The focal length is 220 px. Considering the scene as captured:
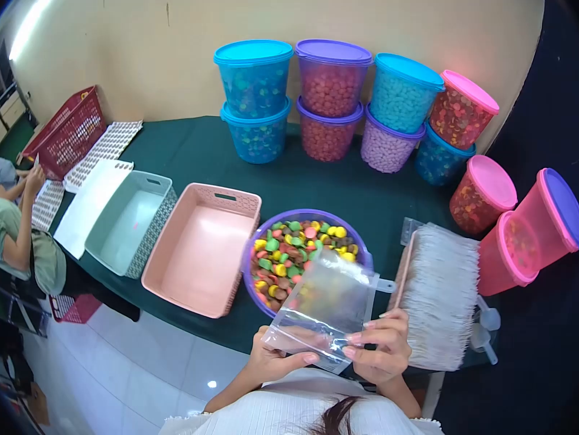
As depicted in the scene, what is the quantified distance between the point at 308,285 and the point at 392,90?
0.51m

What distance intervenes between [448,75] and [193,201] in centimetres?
84.4

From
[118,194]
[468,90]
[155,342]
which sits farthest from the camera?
[155,342]

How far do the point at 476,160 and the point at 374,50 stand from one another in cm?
46.4

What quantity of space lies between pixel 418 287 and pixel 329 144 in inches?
18.89

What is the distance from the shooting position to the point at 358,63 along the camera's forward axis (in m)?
0.45

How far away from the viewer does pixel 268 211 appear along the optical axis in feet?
1.90

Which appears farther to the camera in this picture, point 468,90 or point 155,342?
point 155,342

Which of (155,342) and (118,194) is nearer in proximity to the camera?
(118,194)

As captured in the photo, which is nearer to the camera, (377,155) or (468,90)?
(468,90)

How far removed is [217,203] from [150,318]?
3.315ft

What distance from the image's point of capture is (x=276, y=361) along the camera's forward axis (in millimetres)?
206

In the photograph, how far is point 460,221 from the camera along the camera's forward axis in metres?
0.57

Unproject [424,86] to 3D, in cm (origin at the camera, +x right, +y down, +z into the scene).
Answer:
(33.9, -32.5, 40.8)

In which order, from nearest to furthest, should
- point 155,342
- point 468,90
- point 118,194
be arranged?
point 468,90 → point 118,194 → point 155,342

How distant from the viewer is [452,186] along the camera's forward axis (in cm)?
62.3

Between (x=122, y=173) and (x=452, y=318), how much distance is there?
3.952 feet

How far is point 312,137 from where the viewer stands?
652 mm

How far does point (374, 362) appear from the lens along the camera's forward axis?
169 mm

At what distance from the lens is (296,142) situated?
0.79 metres

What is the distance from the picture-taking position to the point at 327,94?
51.1cm

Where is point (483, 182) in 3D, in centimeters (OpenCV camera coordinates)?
(54.2, -9.2, 43.8)

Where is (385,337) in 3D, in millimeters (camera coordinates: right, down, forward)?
(93, 117, 180)
